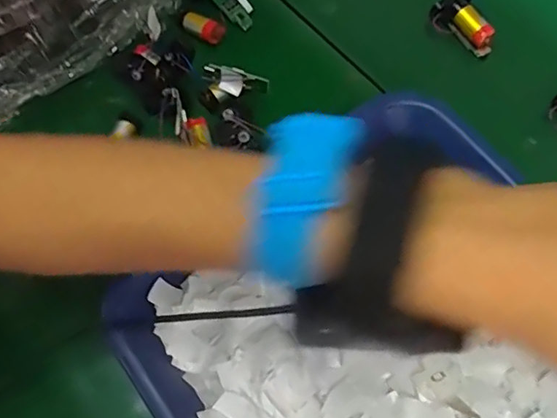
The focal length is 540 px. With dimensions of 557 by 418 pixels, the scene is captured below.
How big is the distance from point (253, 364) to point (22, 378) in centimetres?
22.6

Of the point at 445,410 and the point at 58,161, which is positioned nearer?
the point at 58,161

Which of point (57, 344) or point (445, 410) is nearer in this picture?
point (445, 410)

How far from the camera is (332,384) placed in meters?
0.301

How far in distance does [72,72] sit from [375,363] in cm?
28.8

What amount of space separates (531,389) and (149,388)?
208mm

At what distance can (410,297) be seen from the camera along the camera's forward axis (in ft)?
0.518

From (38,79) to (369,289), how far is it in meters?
0.283

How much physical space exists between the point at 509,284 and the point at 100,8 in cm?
31.7

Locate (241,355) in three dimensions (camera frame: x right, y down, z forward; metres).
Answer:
(-0.021, 0.082, 0.298)

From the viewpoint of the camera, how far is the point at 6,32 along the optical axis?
0.319m

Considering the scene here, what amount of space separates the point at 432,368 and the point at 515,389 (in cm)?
4.4

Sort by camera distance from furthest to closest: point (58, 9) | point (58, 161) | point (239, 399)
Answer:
1. point (58, 9)
2. point (239, 399)
3. point (58, 161)

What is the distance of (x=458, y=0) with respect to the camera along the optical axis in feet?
1.350

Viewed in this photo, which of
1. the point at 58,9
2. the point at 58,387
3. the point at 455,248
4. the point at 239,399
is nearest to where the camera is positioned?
the point at 455,248

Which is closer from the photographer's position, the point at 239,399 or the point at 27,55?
the point at 239,399

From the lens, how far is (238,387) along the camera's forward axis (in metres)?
0.290

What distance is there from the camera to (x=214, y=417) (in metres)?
0.287

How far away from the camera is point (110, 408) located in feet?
1.391

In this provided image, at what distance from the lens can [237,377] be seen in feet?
0.955

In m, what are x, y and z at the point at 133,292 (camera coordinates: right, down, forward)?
(-0.084, 0.048, 0.305)

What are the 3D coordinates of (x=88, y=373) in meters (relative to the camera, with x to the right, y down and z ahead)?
(-0.154, 0.134, 0.425)

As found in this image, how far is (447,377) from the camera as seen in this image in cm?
29.8
